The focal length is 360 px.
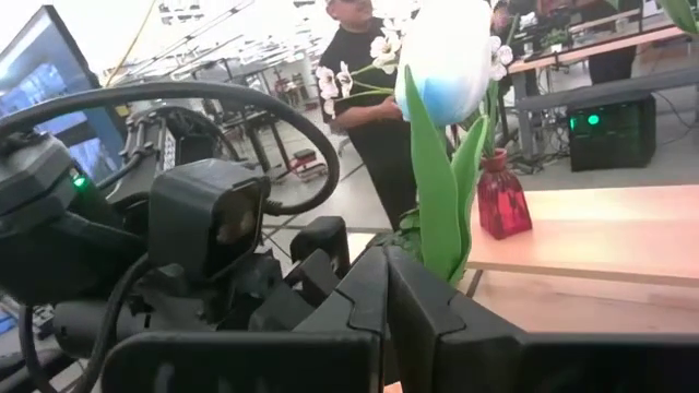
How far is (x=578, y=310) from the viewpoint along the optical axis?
0.503 metres

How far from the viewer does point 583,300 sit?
1.694 ft

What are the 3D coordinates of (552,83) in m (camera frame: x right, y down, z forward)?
(1.635, -0.927, 2.848)

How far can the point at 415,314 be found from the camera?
0.238ft

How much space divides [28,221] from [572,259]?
18.05 inches

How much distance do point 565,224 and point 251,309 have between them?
0.433m

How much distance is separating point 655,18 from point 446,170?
10.854 feet

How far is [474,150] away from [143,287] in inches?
6.50

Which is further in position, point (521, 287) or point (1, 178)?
point (521, 287)

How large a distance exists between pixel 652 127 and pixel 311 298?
301.4cm

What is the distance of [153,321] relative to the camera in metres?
0.167

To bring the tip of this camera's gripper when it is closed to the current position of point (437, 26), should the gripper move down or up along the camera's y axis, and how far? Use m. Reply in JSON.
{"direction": "up", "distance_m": 0.076}

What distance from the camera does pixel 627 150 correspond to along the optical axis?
243.0 centimetres

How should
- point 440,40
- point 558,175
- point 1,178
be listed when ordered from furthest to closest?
point 558,175
point 1,178
point 440,40

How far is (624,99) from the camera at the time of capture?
7.706 ft

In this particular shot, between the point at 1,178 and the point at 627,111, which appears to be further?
the point at 627,111

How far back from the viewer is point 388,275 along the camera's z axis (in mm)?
87

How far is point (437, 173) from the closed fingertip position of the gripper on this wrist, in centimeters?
3.5

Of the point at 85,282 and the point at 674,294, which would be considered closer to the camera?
the point at 85,282

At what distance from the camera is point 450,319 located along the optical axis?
6.3cm

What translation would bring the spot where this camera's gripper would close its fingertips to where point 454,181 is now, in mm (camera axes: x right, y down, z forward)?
(25, -24, 12)

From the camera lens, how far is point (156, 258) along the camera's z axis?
164mm

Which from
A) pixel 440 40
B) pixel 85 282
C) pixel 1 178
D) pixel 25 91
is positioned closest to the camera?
pixel 440 40

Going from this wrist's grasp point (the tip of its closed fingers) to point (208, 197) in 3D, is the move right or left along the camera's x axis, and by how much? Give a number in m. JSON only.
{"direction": "left", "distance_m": 0.071}

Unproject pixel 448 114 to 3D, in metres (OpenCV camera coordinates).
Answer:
(0.034, -0.029, 0.123)

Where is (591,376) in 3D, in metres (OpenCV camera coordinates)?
(0.025, 0.019, 0.036)

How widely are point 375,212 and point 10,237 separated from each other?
2985 millimetres
